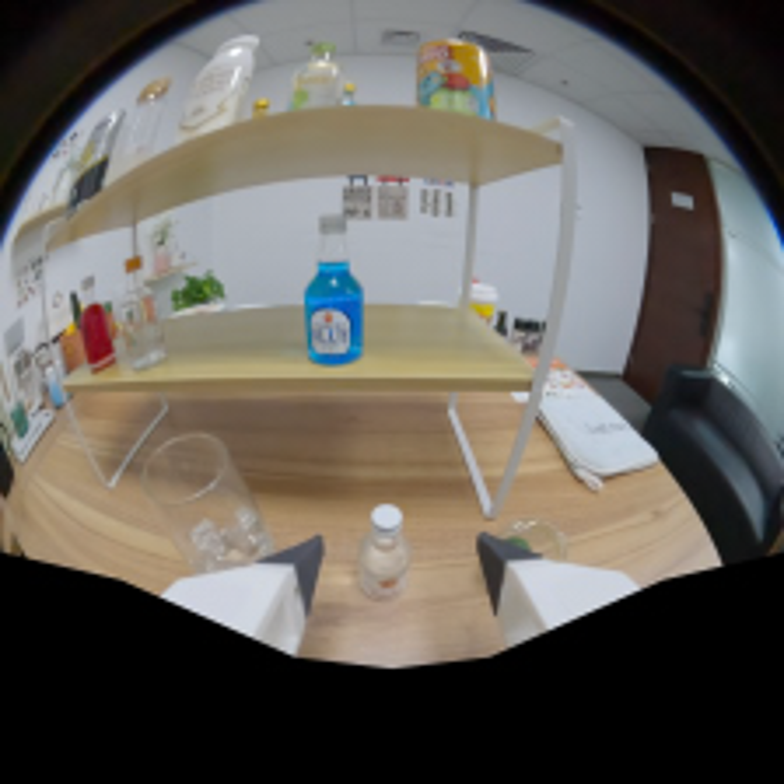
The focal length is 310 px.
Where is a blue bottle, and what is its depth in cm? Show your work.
Location: (334, 299)
Edges: (309, 288), (362, 288)
Size in the image = 362 - 309 = 53 px
Physical size: about 3.4 cm
Distance from the camera = focal length * physical size / size in the image = 310 * 3.4 / 53 = 19.9 cm
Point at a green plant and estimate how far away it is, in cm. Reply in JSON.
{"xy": [204, 288], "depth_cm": 118.9}
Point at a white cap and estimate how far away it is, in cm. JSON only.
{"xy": [386, 519], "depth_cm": 16.8}
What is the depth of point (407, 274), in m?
1.897
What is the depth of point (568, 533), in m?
0.256
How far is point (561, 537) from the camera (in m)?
0.200
